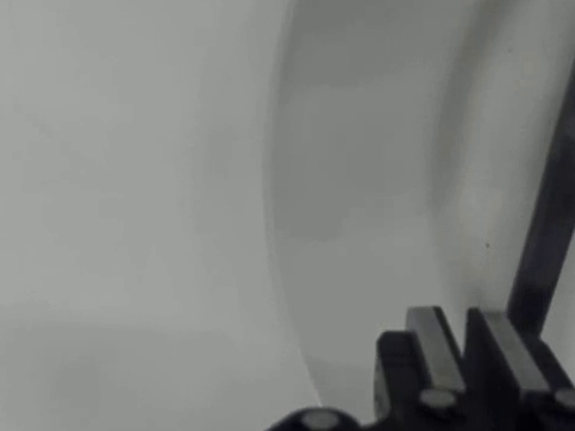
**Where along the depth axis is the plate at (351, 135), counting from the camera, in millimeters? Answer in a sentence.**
Along the camera's viewing axis, the plate at (351, 135) is 199 millimeters out.

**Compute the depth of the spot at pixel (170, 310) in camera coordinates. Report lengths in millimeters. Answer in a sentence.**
The spot at pixel (170, 310) appears at a camera distance of 232 millimeters.

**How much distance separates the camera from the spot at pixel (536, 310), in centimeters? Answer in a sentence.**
Relative to the camera, the spot at pixel (536, 310) sits at a depth of 20.6 centimeters.

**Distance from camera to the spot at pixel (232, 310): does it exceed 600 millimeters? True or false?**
false

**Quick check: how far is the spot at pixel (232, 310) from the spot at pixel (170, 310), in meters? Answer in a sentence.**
The distance separating the spot at pixel (232, 310) and the spot at pixel (170, 310) is roughly 0.018 meters.

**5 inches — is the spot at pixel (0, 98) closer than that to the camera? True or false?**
false

